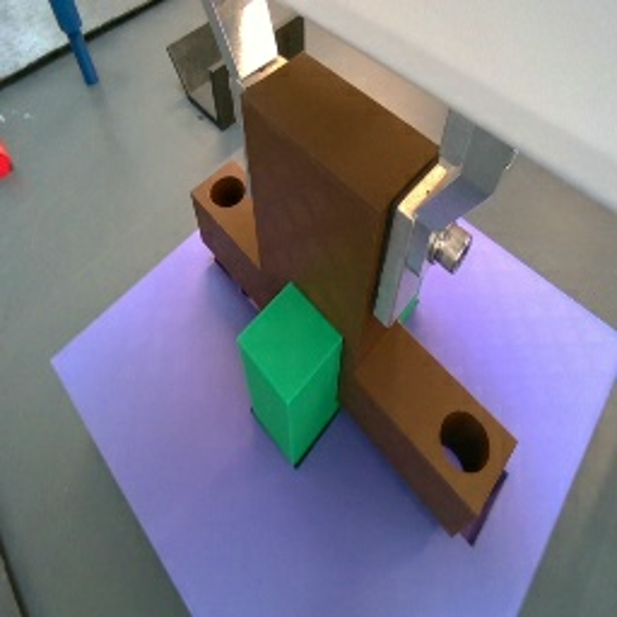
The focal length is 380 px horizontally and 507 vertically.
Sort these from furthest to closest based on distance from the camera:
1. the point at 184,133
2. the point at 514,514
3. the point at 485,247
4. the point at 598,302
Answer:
the point at 184,133 > the point at 598,302 > the point at 485,247 > the point at 514,514

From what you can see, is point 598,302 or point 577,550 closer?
point 577,550

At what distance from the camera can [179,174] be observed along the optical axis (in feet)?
1.171

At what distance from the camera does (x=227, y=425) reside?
0.192 m

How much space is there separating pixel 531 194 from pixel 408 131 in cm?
27.5

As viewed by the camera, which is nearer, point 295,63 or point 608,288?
point 295,63

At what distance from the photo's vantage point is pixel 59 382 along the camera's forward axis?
0.265m

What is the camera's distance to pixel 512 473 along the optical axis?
0.179 meters

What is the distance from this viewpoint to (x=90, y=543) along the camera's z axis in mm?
219

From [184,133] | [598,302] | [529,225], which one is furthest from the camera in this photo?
[184,133]

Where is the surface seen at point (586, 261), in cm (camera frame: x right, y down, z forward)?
(23.1, -3.0, 30.2)

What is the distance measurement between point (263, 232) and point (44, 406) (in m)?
0.197

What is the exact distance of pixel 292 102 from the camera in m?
0.132

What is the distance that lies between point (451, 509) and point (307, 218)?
0.106 m

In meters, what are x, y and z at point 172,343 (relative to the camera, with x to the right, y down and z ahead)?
(-0.073, 0.014, 0.213)

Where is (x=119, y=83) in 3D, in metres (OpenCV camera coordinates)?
(-0.208, -0.196, 0.427)

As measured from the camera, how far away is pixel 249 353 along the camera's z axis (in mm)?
149

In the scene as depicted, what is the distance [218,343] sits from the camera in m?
0.213

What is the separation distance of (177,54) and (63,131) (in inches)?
5.24

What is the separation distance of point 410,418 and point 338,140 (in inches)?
3.57

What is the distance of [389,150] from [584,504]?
214 mm

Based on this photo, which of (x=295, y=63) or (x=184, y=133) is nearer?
(x=295, y=63)

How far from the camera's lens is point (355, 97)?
132 millimetres
